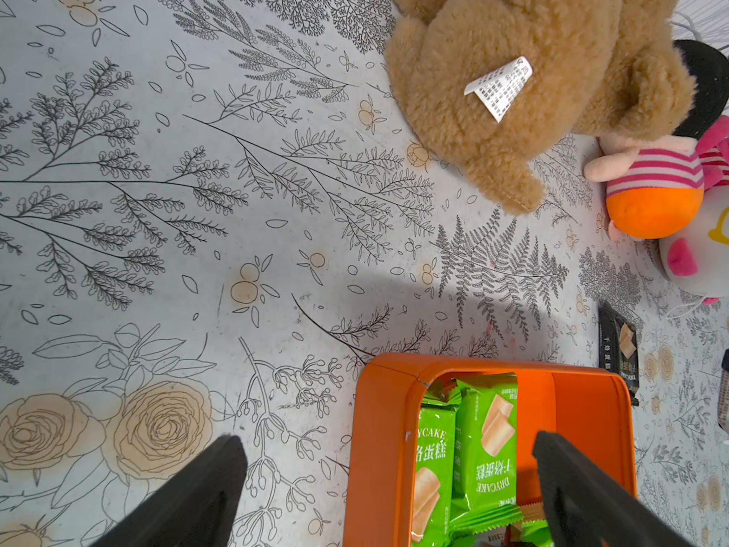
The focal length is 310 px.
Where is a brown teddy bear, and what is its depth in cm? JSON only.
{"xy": [462, 30], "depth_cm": 16.7}
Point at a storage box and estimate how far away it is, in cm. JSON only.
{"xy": [574, 402], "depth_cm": 25.2}
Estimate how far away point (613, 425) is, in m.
0.225
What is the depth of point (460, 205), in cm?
24.3
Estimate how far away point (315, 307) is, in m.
0.180
